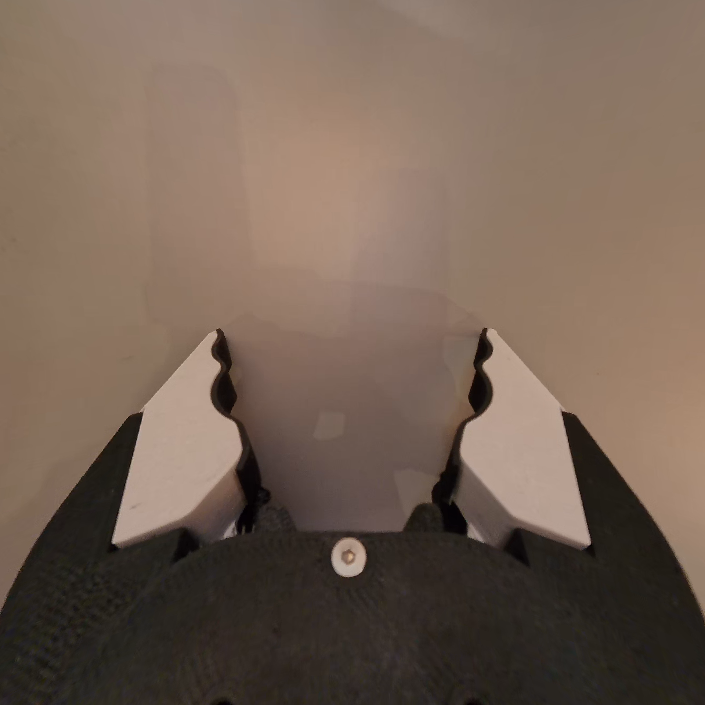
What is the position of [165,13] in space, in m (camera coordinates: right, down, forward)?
(-0.112, -0.204, 0.178)

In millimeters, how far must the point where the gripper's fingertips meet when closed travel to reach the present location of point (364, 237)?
46

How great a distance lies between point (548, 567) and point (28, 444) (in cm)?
20.7

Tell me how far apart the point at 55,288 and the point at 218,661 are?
0.19 metres

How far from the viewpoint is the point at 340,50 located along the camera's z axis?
0.17m

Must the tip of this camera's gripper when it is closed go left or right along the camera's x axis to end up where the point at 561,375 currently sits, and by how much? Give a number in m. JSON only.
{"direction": "right", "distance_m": 0.101}

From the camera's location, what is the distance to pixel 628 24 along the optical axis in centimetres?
17.4

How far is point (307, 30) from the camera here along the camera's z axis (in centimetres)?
17.6

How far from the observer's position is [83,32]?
0.18 meters

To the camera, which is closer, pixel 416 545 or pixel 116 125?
pixel 416 545

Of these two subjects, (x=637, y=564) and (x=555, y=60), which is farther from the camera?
(x=555, y=60)

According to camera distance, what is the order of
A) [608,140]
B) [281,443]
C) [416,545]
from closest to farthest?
[416,545], [281,443], [608,140]

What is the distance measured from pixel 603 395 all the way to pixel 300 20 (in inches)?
10.59

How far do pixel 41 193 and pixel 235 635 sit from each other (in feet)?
0.76

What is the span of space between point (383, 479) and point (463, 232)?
13.1cm

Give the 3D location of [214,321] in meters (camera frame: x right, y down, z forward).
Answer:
(-0.069, -0.015, 0.149)

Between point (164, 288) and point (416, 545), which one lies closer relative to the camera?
point (416, 545)

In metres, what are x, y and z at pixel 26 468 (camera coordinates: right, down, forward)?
(-0.152, 0.054, 0.138)

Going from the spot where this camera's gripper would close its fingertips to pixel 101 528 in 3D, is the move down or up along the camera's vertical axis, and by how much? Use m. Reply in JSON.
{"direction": "down", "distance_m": 0.048}

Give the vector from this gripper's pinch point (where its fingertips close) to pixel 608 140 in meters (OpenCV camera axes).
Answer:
(0.140, -0.102, 0.010)

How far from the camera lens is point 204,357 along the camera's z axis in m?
0.10

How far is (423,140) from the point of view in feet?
0.54

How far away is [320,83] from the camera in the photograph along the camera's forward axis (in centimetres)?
17.0

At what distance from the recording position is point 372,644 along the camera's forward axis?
0.04 meters

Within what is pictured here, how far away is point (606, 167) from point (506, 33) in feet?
0.33

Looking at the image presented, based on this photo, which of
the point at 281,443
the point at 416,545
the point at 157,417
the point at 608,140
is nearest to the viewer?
the point at 416,545

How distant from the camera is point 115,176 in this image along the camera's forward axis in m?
0.16
